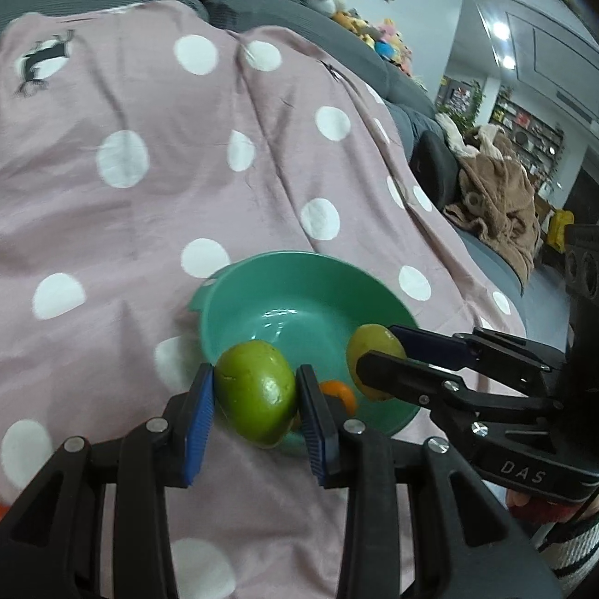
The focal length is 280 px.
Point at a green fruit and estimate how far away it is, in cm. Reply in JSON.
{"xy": [254, 379], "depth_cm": 10.2}
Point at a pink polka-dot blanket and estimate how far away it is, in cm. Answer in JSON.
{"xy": [75, 177], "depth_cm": 24.2}
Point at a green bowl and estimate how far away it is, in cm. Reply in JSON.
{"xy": [303, 302], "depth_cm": 32.8}
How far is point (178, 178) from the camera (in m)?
0.348
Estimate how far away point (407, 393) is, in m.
0.109
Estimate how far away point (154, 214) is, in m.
0.344
